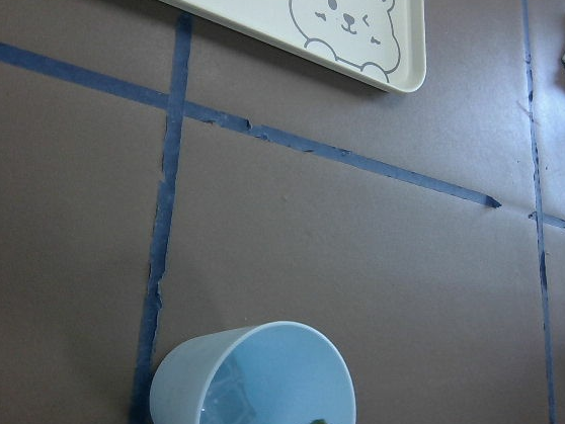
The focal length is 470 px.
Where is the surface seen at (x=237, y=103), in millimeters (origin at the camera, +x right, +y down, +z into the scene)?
(-28, -69, 299)

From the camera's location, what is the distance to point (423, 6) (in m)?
0.43

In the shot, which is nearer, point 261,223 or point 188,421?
point 188,421

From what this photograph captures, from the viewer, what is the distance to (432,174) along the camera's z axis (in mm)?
398

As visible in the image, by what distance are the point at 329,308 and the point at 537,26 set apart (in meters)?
0.46

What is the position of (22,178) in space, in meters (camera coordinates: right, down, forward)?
(-0.123, -0.016, 0.224)

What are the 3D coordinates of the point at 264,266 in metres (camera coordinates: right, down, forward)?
(-0.011, 0.034, 0.290)

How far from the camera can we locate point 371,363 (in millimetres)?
326

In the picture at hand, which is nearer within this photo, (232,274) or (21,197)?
(21,197)

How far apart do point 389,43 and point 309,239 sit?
0.621 feet

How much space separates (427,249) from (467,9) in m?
0.26

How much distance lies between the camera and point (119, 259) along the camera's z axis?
24.3cm

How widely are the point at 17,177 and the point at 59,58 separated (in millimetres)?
66

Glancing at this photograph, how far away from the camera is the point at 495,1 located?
1.657 feet

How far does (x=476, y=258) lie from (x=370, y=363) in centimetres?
15.4

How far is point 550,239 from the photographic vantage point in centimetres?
48.9

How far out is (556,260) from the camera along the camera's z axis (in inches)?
19.24

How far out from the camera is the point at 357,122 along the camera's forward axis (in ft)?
1.17

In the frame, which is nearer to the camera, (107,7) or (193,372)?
(193,372)

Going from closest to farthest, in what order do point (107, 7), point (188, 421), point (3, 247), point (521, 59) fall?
1. point (188, 421)
2. point (3, 247)
3. point (107, 7)
4. point (521, 59)

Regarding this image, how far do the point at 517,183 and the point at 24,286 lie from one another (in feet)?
1.45

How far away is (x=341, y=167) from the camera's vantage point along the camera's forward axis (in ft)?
1.11

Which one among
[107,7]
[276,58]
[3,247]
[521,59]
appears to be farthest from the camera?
[521,59]
